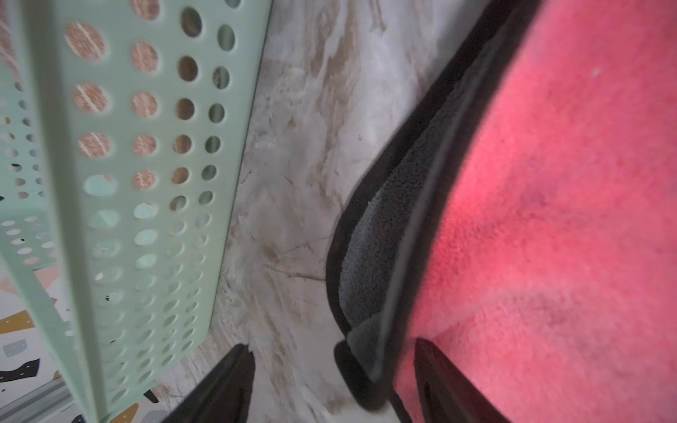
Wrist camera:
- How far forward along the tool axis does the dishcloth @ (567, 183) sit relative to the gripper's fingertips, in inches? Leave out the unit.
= 0.3
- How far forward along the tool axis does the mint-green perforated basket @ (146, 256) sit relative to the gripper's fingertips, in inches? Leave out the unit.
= 1.2
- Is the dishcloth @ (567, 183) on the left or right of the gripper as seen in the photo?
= right
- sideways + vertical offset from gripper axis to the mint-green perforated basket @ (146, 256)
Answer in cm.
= 9.0 to the left, 2.1 up
